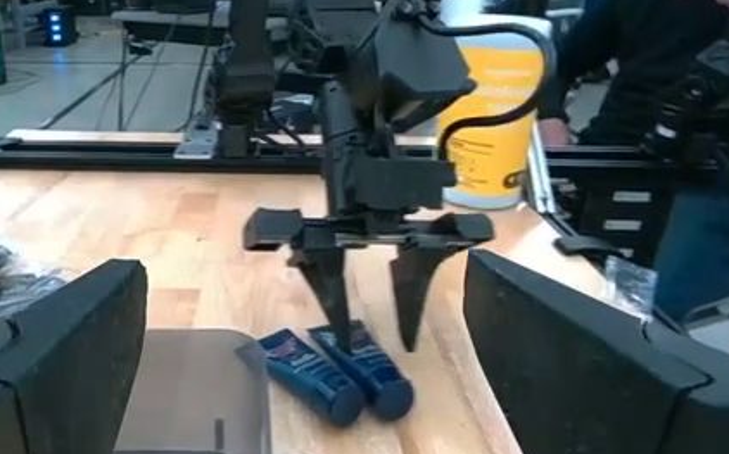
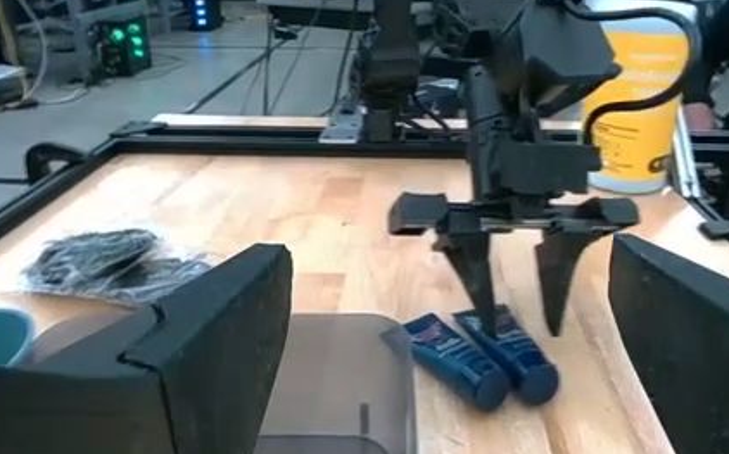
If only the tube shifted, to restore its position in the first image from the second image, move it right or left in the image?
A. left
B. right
A
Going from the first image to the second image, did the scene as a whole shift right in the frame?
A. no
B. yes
B
